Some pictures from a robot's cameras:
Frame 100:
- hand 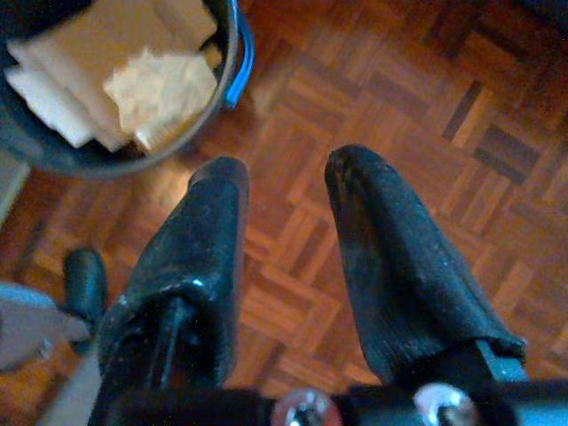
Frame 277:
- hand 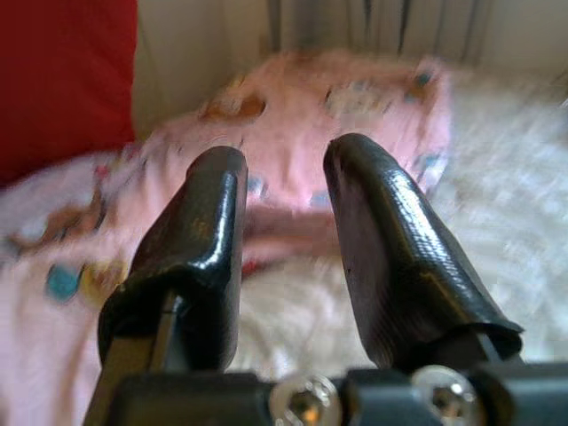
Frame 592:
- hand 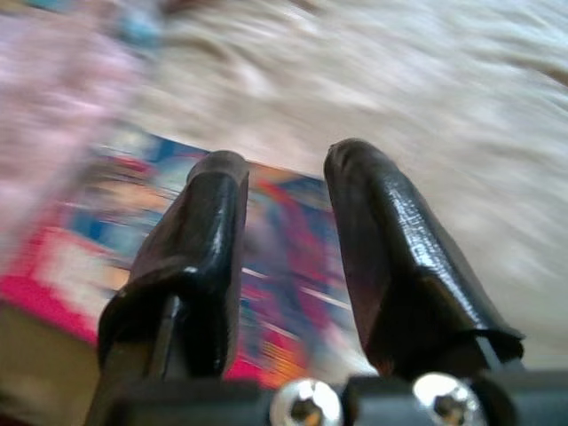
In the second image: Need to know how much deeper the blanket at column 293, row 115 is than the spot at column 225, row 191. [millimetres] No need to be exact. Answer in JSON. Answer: {"estimate_mm": 724}
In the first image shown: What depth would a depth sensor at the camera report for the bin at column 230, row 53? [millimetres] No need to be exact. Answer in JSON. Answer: {"estimate_mm": 348}
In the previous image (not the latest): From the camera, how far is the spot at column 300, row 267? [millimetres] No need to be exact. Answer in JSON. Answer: {"estimate_mm": 491}
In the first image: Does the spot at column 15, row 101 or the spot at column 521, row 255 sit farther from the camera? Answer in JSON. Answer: {"estimate": "spot at column 521, row 255"}
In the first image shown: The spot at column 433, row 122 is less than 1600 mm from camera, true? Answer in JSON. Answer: {"estimate": true}
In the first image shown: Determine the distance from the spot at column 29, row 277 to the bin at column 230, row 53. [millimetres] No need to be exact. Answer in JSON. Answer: {"estimate_mm": 585}
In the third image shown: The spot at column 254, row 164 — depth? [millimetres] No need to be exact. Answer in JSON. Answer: {"estimate_mm": 208}
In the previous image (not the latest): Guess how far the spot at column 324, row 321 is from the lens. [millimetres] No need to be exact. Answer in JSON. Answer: {"estimate_mm": 432}
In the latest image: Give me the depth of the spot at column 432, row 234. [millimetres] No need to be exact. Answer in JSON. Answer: {"estimate_mm": 63}
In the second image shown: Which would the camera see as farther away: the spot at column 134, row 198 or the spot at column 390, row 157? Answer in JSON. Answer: {"estimate": "spot at column 134, row 198"}
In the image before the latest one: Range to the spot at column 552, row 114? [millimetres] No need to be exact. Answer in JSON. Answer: {"estimate_mm": 813}
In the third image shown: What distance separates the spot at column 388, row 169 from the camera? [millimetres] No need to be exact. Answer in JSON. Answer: {"estimate_mm": 76}
